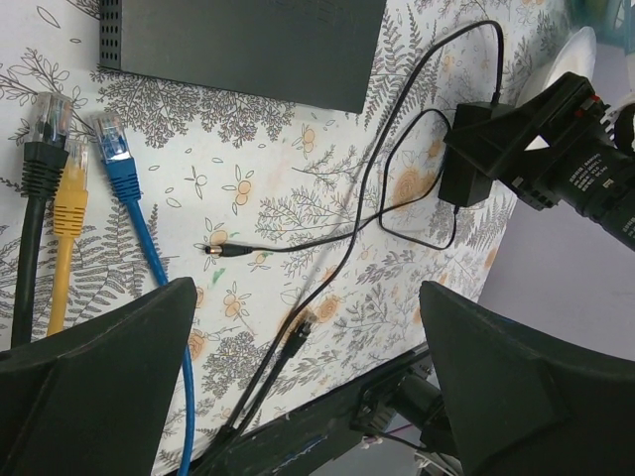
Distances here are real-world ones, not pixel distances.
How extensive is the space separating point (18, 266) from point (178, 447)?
203 mm

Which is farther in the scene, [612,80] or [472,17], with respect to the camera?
[612,80]

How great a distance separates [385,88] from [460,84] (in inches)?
4.93

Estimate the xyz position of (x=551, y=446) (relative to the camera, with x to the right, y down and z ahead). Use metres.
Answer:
(0.043, 0.037, 0.069)

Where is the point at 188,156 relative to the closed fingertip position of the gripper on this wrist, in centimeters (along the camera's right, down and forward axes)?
(-6.6, -6.5, 6.5)

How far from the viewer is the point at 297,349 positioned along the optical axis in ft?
1.149

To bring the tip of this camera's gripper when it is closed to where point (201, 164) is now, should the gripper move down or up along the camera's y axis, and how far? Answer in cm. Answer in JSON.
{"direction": "up", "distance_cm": 6.2}

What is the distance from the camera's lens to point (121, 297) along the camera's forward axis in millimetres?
218

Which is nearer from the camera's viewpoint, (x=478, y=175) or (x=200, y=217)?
(x=200, y=217)

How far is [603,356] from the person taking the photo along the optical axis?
0.251ft

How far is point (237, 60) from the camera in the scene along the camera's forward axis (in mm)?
187

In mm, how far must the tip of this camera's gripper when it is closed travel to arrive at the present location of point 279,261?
151

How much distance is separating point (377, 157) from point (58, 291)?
0.254 metres

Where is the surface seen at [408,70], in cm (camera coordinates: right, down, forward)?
(8.2, -14.2, 32.1)

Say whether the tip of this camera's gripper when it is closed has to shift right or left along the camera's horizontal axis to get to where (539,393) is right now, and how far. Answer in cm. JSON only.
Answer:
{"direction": "right", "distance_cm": 4.4}

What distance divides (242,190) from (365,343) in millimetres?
278

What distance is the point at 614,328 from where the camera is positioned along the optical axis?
0.612m

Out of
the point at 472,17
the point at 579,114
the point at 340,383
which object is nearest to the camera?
the point at 579,114

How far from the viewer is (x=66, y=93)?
16.5 cm

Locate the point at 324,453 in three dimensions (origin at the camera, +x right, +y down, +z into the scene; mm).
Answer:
(19, 268, 489)

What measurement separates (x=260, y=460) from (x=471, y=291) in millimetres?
452

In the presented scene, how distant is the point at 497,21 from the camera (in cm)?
39.1

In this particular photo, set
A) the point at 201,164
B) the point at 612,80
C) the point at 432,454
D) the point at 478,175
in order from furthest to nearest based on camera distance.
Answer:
the point at 612,80 → the point at 432,454 → the point at 478,175 → the point at 201,164

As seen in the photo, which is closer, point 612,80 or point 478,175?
point 478,175

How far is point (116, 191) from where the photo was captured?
0.189 meters

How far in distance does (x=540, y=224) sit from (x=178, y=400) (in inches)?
25.63

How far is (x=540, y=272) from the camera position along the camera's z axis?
0.681 m
